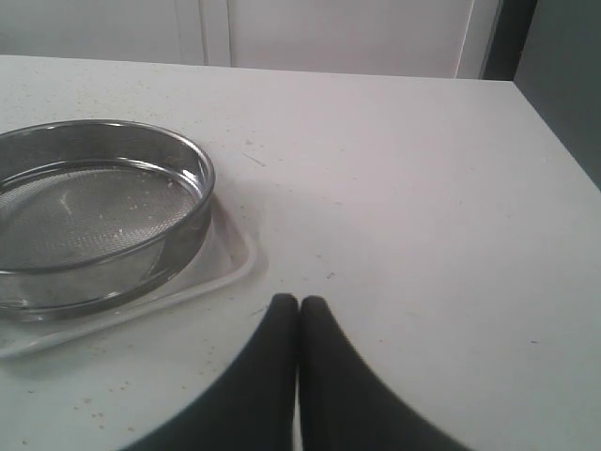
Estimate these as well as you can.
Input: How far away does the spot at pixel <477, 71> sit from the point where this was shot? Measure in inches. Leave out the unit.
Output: 45.8
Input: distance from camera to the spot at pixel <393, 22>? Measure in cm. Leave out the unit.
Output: 109.7
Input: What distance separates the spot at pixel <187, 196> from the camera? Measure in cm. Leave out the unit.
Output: 43.2
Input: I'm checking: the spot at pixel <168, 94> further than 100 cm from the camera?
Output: No.
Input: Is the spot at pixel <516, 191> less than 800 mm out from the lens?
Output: Yes.
